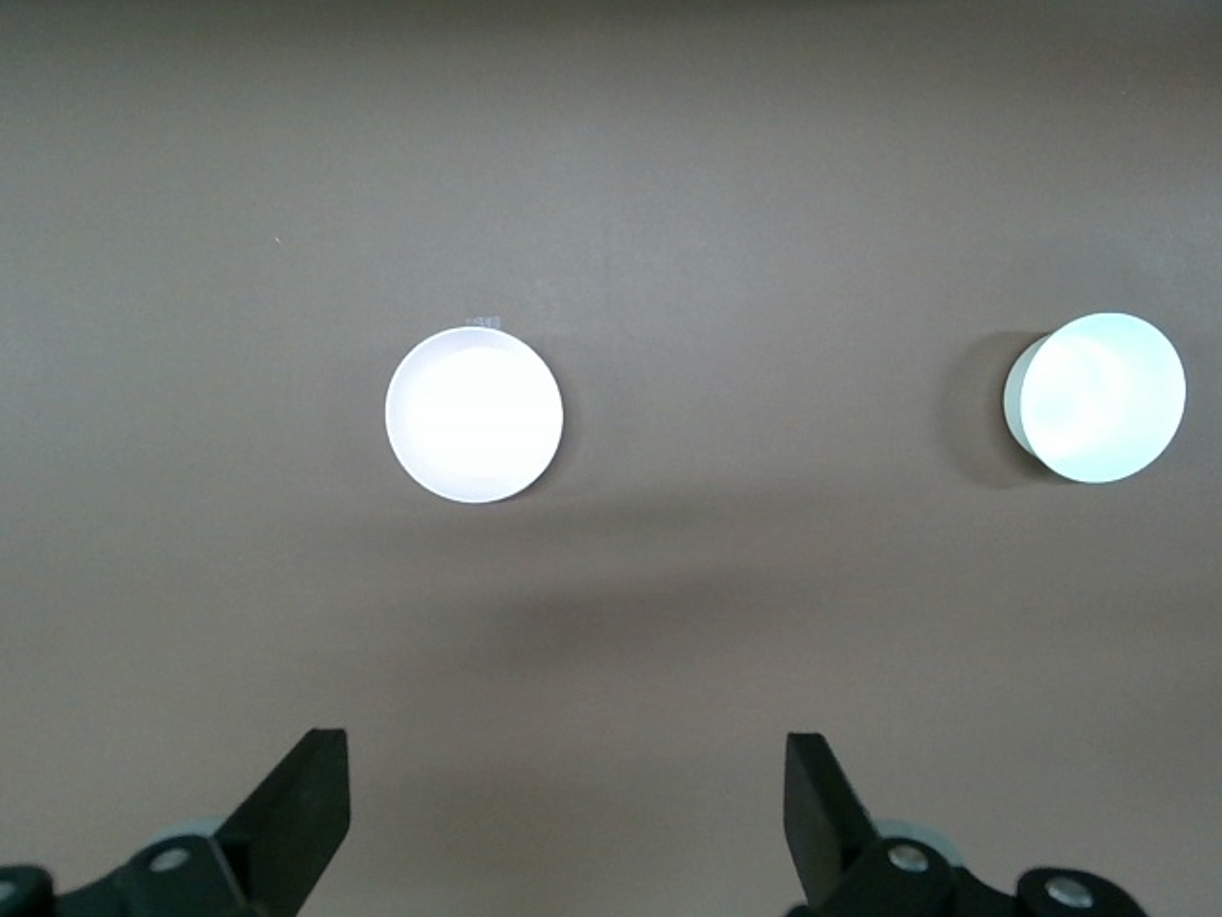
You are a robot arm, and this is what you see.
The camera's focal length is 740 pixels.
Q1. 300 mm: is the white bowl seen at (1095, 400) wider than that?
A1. no

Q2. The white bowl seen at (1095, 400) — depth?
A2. 545 mm

